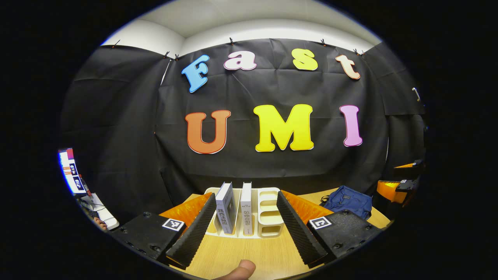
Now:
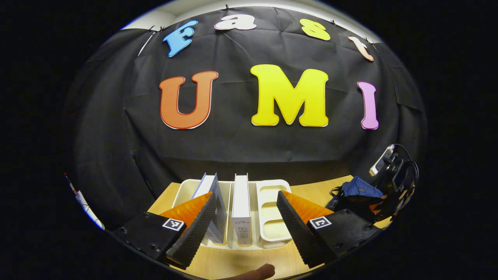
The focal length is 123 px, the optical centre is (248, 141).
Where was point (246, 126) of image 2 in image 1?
[251, 152]
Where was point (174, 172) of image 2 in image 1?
[196, 185]
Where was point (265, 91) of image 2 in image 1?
[264, 126]
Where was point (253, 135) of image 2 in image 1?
[257, 158]
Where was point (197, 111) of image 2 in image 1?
[216, 141]
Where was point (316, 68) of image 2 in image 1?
[303, 102]
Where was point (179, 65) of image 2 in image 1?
[199, 101]
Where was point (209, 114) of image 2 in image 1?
[225, 144]
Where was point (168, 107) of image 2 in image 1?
[193, 136]
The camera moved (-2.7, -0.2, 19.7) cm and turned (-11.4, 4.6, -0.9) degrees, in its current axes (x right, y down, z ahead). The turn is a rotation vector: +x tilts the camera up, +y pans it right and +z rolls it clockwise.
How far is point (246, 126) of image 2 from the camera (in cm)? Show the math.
Same point in image 1: (251, 152)
Lens distortion: small
Without the rotation = (251, 152) rotated by (11.4, -4.6, 0.9) degrees = (241, 127)
Parallax in x = 241 - 246 = -5 px, too small to triangulate
Depth by eye: about 46.4 cm
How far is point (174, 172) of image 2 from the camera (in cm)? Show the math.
Same point in image 1: (196, 185)
Lens distortion: too large to triangulate
Depth by eye: about 53.3 cm
